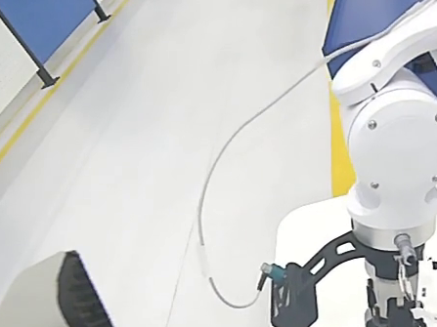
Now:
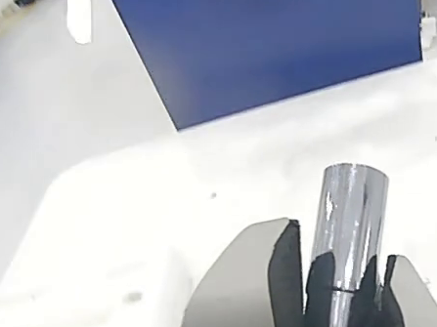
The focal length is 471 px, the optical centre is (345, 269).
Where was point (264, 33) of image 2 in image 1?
out of view
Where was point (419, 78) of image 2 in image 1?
out of view
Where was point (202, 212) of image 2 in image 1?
hidden
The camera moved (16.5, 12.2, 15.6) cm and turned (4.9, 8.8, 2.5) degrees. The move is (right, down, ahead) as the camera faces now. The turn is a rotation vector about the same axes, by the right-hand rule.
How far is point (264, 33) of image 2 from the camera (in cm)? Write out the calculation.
Match in image 1: out of view, so can't triangulate
Depth by eye ≈ 64.0 cm
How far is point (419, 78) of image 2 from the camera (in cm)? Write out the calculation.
Match in image 1: out of view, so can't triangulate
Depth by eye ≈ 62.0 cm
